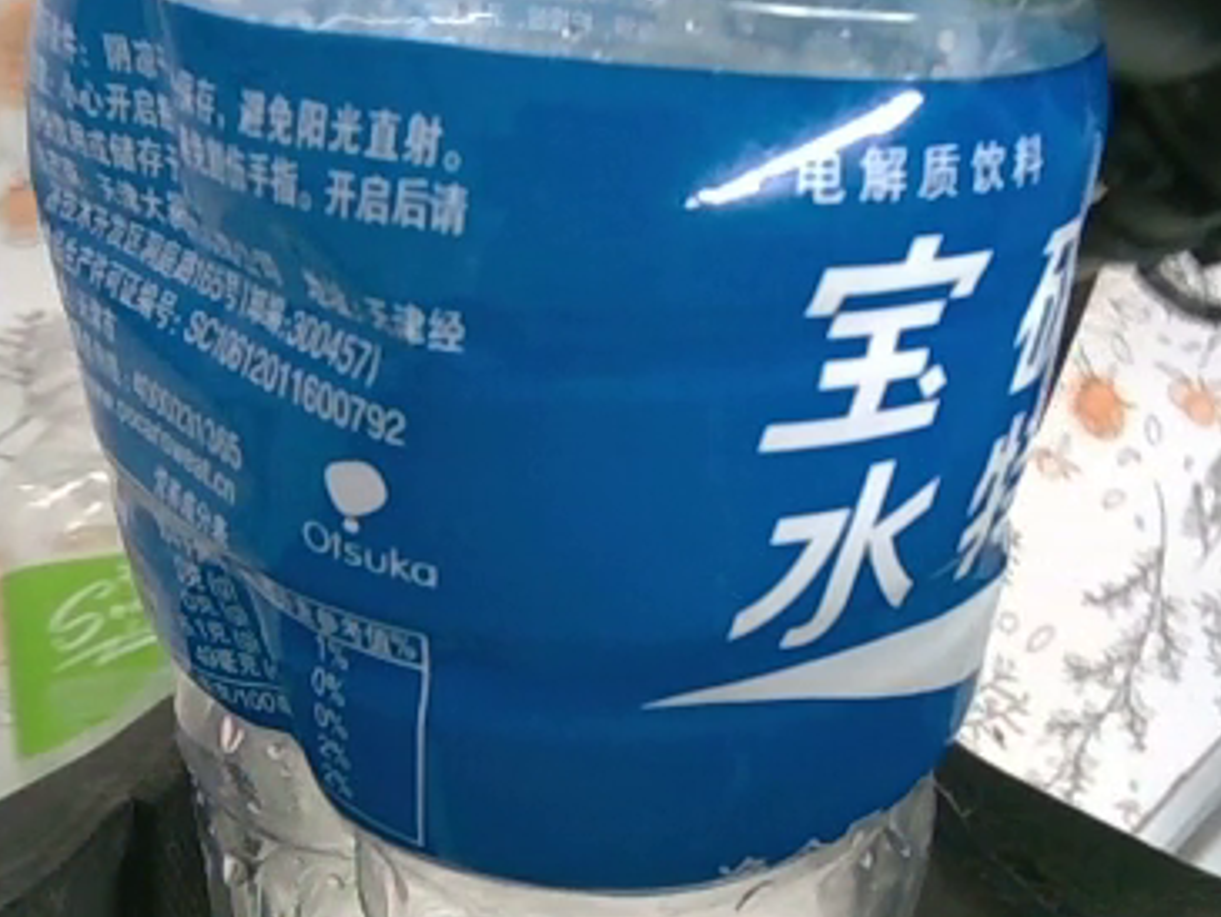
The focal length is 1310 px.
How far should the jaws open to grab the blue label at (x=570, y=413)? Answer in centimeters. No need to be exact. roughly 5 centimetres
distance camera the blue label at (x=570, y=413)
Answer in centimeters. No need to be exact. roughly 6 centimetres
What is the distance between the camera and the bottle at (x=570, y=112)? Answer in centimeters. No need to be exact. roughly 5 centimetres
